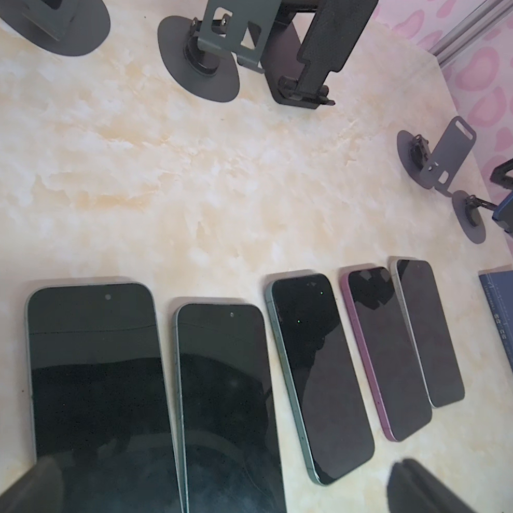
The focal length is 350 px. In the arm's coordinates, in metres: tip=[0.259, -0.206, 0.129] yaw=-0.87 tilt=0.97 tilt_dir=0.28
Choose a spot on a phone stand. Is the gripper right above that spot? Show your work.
Phone stand: at (45, 2)
Where the gripper would land: (108, 459)
Offset right in the picture: about -0.077 m
Offset up in the picture: about 0.252 m
Picture right, in the arm's axes = (cos(yaw), sin(yaw)) = (cos(-0.87), sin(-0.87)) = (0.645, -0.764)
Picture up, in the arm's axes = (-sin(yaw), cos(yaw)) = (0.764, 0.645)
Move = offset right * picture right + offset up * picture up = -0.077 * (0.645, -0.764) + 0.252 * (0.764, 0.645) = (0.143, 0.221) m
New position = tip + move = (0.259, -0.206) + (0.143, 0.221) = (0.402, 0.015) m
Distance to move = sqrt(0.143^2 + 0.221^2) = 0.263 m
Lined up (within 0.02 m)? 0.263 >= 0.02, so no
